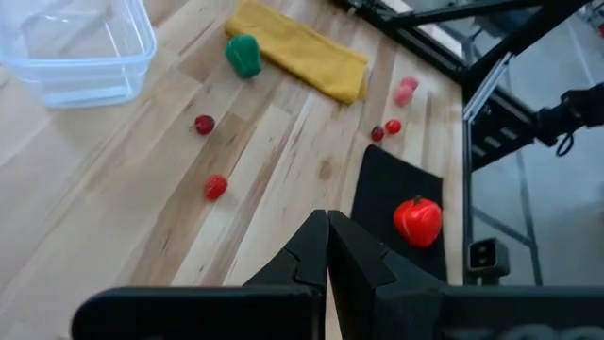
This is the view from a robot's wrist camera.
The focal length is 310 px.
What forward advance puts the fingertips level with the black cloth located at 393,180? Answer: about 0.324 meters
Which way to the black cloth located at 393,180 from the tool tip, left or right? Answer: right
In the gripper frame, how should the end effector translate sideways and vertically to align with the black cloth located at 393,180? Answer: 0.120 meters to the right, then 0.110 meters down
